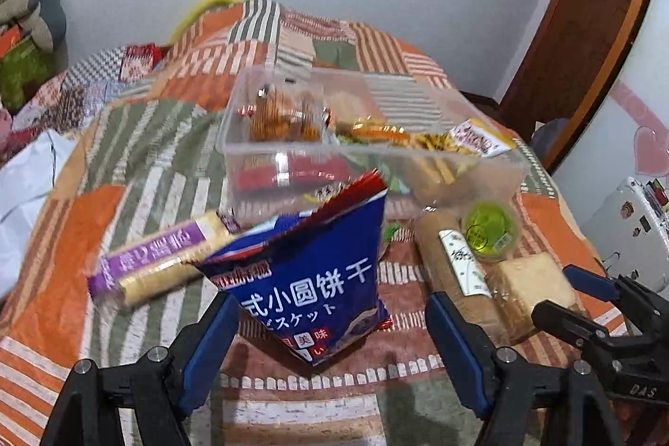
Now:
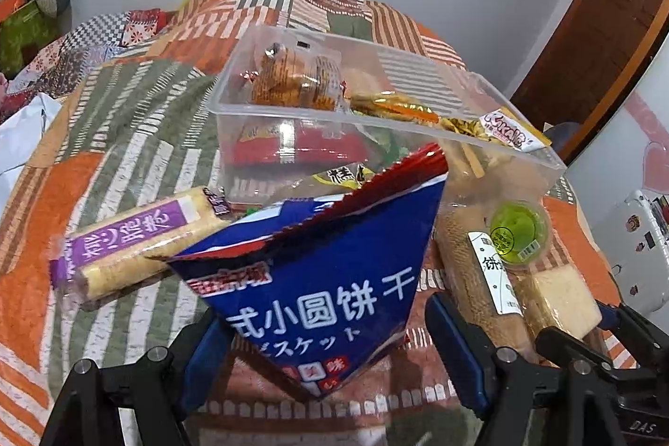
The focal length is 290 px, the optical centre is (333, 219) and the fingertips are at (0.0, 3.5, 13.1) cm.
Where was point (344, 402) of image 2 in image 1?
[340, 375]
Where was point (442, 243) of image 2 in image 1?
[421, 243]
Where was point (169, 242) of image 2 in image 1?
[192, 255]
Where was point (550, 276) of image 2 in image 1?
[521, 263]
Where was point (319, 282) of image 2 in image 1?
[304, 272]
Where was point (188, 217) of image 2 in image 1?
[206, 234]
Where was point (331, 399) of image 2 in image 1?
[330, 373]
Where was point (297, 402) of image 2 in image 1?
[301, 376]
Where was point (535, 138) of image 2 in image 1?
[500, 143]
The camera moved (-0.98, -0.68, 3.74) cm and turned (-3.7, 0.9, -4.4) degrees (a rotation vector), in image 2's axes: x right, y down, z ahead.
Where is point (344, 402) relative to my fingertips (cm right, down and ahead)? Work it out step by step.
Match in image 1: (340, 375)
Lens distortion: too large to triangulate
Estimated depth: about 11.6 cm
Right of the camera: about 0.5 cm
Down from the camera: about 8.6 cm
From the fingertips = (right, down, depth) - fingertips = (0.5, 8.6, 11.6) - (0.0, 3.5, 13.1) = (0.5, 5.1, -1.5) cm
Is that point where the fingertips would close? no
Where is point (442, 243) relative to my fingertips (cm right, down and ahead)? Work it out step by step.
Match in image 1: (421, 243)
Lens distortion: too large to triangulate
Estimated depth: about 18.4 cm
Right of the camera: about 7.4 cm
Down from the camera: about 1.7 cm
From the fingertips = (right, down, depth) - fingertips = (7.4, 1.7, 18.4) - (0.0, 3.5, 13.1) = (7.4, -1.8, 5.3) cm
Is that point where the fingertips would close? no
